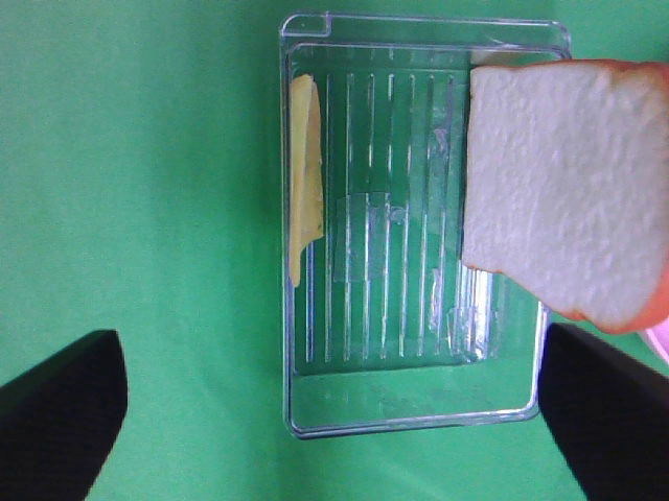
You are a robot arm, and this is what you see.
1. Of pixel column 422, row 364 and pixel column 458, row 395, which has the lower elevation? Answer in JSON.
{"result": "pixel column 422, row 364"}
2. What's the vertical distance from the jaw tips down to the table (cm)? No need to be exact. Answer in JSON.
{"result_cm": 17}
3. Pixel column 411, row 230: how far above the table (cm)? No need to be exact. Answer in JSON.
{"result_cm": 0}
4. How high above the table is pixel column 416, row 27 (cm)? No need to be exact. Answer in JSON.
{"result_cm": 4}
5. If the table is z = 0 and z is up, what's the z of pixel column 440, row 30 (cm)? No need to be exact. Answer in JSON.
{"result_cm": 4}
